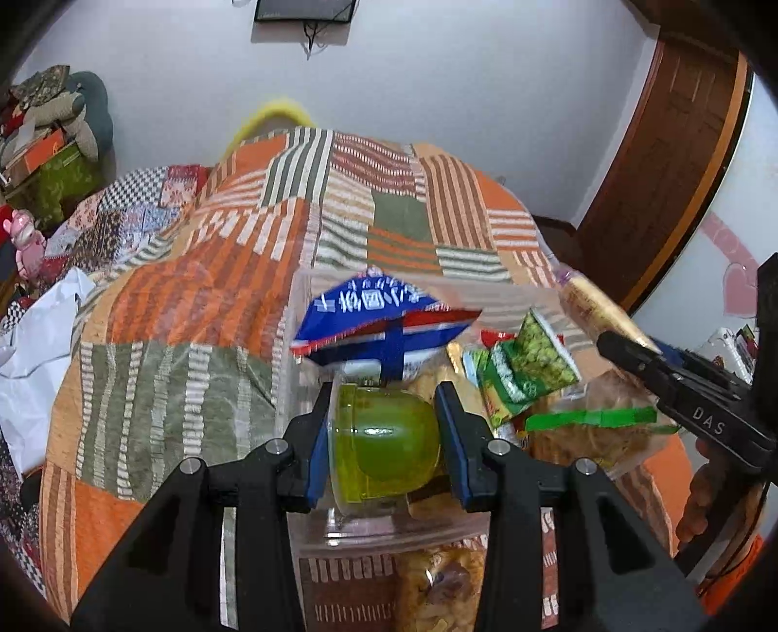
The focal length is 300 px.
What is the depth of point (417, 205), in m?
0.507
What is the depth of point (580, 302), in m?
0.166
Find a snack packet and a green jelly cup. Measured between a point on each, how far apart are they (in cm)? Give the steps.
Snack packet: pixel (374, 325), depth ~ 12.6 cm
Green jelly cup: pixel (390, 453), depth ~ 9.5 cm
Difference across the image ~ 4.3 cm
Depth difference = 12.6 - 9.5 = 3.1 cm
Straight-line distance = sqrt(difference across the image**2 + depth difference**2) = sqrt(4.3**2 + 3.1**2) = 5.3 cm
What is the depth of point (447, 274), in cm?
43.9
